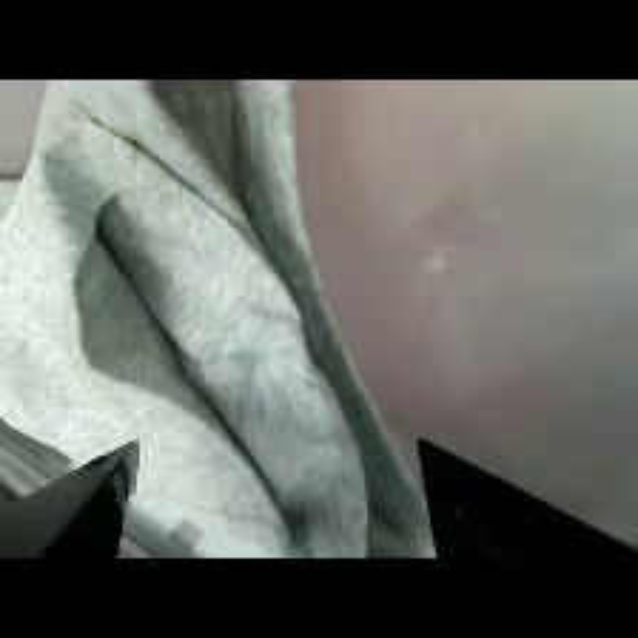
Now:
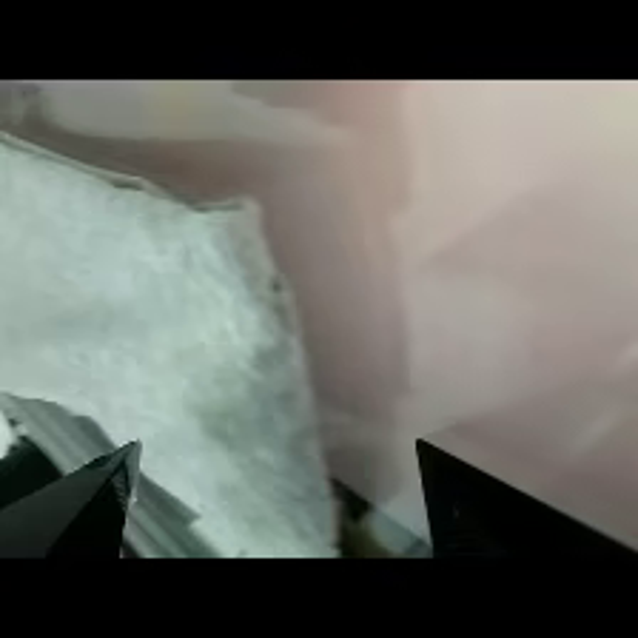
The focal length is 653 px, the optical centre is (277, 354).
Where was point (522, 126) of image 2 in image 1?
out of view
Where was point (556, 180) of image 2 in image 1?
out of view
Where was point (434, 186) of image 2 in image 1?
out of view
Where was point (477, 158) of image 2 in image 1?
out of view
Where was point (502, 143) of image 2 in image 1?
out of view
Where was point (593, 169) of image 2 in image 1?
out of view
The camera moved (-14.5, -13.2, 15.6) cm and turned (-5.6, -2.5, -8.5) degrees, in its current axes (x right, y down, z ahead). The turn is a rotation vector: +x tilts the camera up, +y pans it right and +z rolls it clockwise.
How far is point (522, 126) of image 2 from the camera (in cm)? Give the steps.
In image 1: out of view, so can't triangulate
Depth by eye: about 10.2 cm
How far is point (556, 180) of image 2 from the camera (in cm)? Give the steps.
In image 1: out of view, so can't triangulate
Depth by eye: about 10.1 cm
